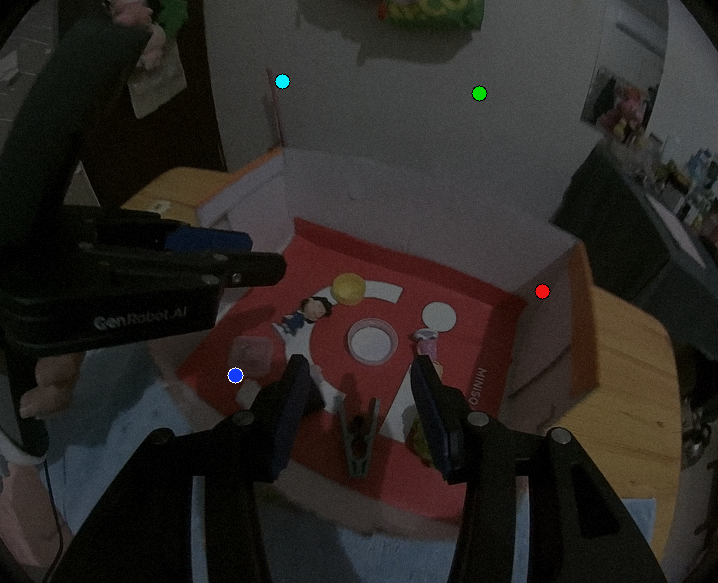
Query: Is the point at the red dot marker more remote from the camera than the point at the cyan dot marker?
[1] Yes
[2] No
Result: 2
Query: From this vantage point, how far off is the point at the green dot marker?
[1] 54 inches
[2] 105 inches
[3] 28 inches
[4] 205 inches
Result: 3
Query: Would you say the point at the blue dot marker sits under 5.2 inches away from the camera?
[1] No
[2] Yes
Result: 1
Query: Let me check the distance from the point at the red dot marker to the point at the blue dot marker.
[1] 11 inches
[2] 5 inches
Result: 1
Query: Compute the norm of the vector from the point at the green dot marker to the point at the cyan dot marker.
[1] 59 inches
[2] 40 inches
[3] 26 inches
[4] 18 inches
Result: 3
